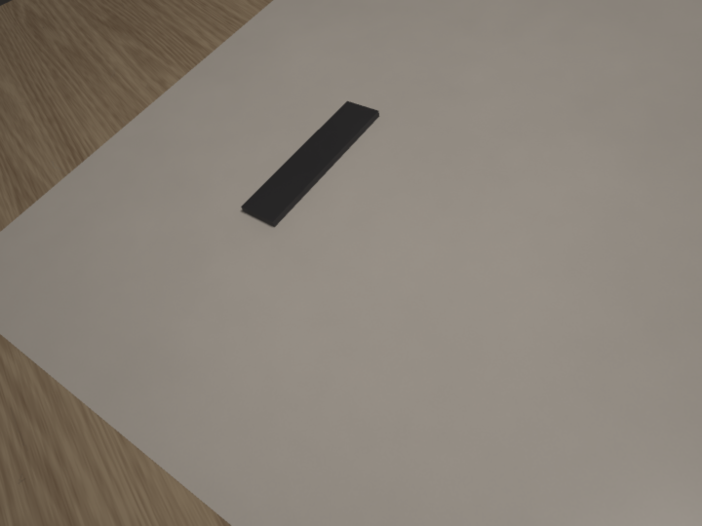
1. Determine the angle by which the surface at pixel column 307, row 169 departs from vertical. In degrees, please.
around 90°
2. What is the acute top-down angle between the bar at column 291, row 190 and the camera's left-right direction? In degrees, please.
around 53°
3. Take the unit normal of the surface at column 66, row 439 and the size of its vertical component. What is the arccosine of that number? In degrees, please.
around 0°
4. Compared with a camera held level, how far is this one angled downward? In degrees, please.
around 52°
